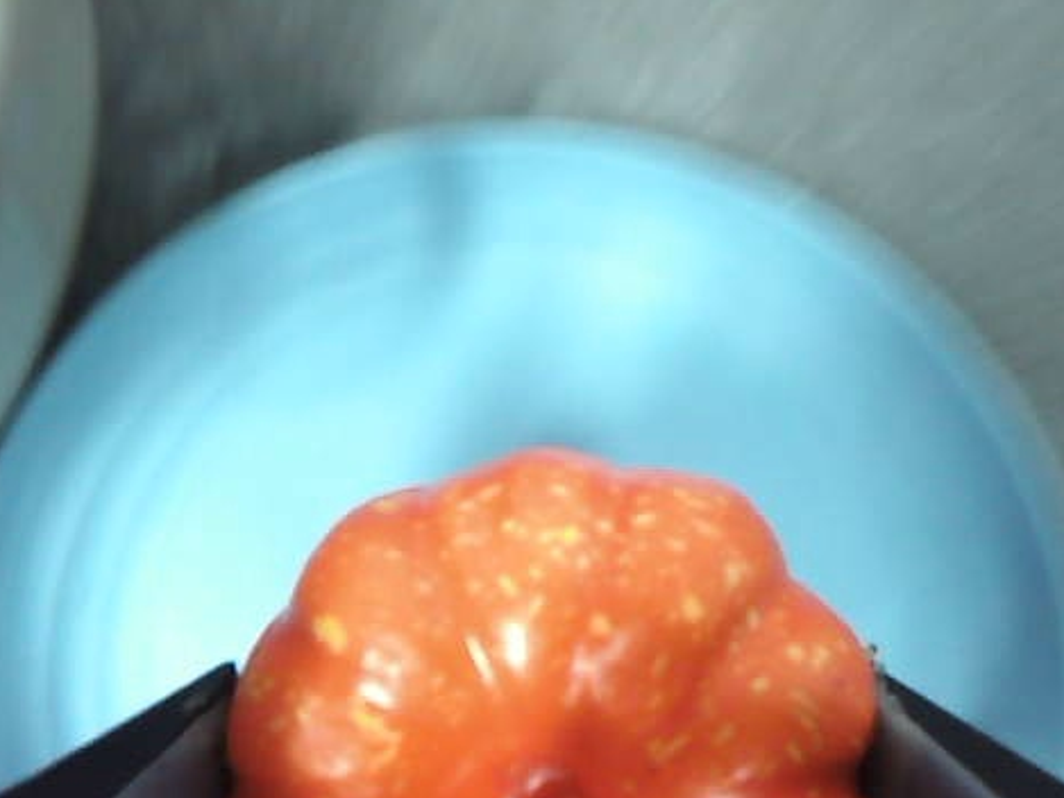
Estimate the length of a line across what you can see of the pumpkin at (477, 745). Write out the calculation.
Physical size: about 6.8 cm
Edge pixels: (230, 745), (863, 745)
Size in the image = 863 - 230 = 633 px
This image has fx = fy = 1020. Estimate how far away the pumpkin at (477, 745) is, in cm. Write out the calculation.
Distance from the camera = focal length * physical size / size in the image = 1020 * 6.8 / 633 = 11.0 cm
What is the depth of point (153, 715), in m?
0.111
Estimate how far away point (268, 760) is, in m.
0.105
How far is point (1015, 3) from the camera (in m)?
0.233
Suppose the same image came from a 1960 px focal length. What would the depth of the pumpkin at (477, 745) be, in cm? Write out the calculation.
Distance from the camera = focal length * physical size / size in the image = 1960 * 6.8 / 633 = 21.1 cm
